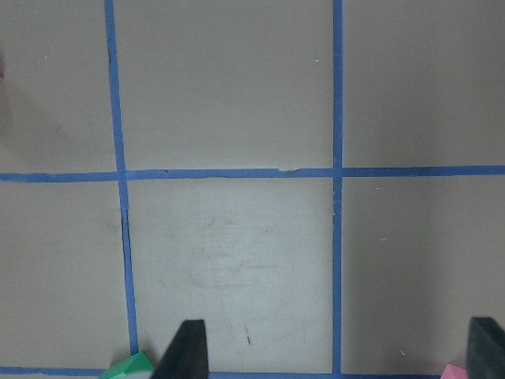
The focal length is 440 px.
1. The green cube located at column 121, row 372 — how far ahead of the fingertips along the approach axis? Use cm. Leave out the unit.
28.2
2. To line the hand up with the green cube located at column 121, row 372, how far left or right, and how far up or down? Use cm. Leave out the unit. Count right and down as positive.
(-22.0, +19.0)
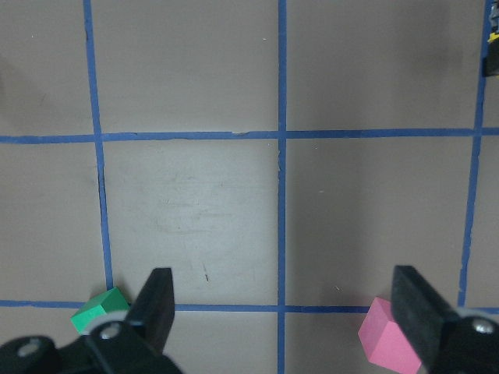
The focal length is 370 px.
3. The pink cube located at column 387, row 347 — how far ahead of the fingertips along the approach axis? Use cm. Leave out the unit.
24.1
4. To line the hand up with the pink cube located at column 387, row 347, how far left or right, and how far up or down? Use cm. Leave out the unit. Positive means right and down.
(+14.0, +20.7)
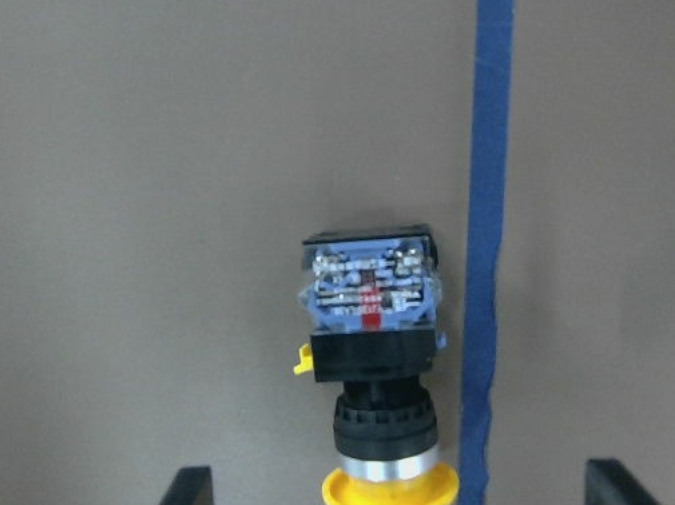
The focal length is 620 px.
5. To line the hand up with the yellow cap located at column 397, row 502, how far left or right, and how far up or down? Use cm. Leave out the unit. Use signs: + is right and down.
(+0.1, +0.9)
